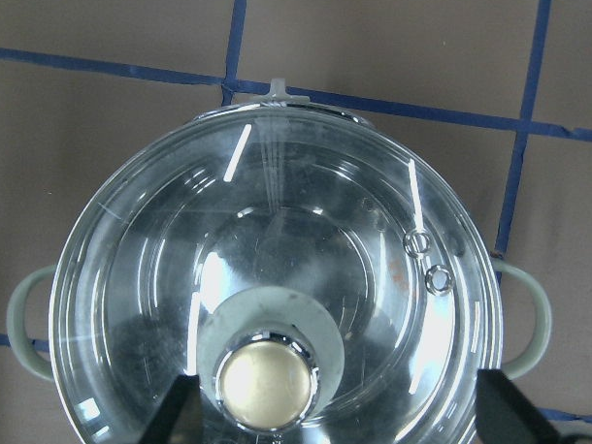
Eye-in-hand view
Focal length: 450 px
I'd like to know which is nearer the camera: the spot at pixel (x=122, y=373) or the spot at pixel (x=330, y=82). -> the spot at pixel (x=122, y=373)
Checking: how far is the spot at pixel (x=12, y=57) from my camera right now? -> 36.2 cm
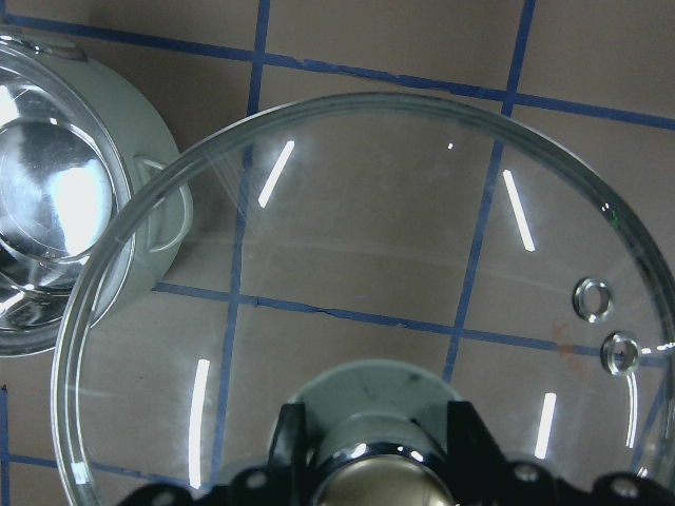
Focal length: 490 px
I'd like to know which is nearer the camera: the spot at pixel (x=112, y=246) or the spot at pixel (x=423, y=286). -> the spot at pixel (x=112, y=246)
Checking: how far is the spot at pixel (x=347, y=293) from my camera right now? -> 51.1 cm
